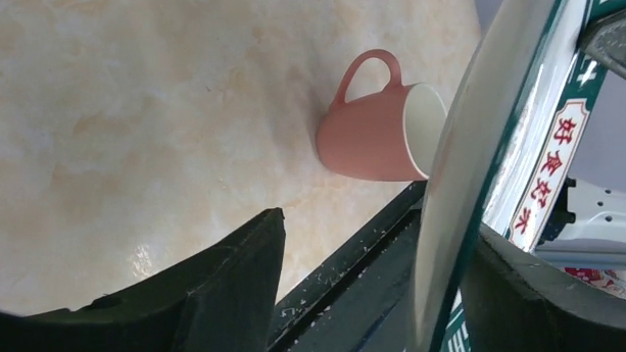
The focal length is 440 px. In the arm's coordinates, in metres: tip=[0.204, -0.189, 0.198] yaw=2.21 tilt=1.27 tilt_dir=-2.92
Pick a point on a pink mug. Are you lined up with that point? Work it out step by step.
Pink mug: at (381, 130)
Going straight down, the gripper lands at: (116, 234)
Gap right in the picture ≈ 0.161 m
Gap up in the picture ≈ 0.087 m
Picture right, in the arm's axes = (cos(yaw), sin(yaw)) = (cos(2.21), sin(2.21)) = (-0.597, 0.803)
Picture up, in the arm's axes = (-sin(yaw), cos(yaw)) = (-0.803, -0.597)
Move = gap right × picture right + gap up × picture up = 0.161 × (-0.597, 0.803) + 0.087 × (-0.803, -0.597) = (-0.166, 0.077) m
Goal = tip + move = (0.204, -0.189) + (-0.166, 0.077) = (0.038, -0.112) m
Length of the move = √((-0.166)² + 0.077²) = 0.183 m
Lined up (within 0.02 m)? 0.183 ≥ 0.02, so no
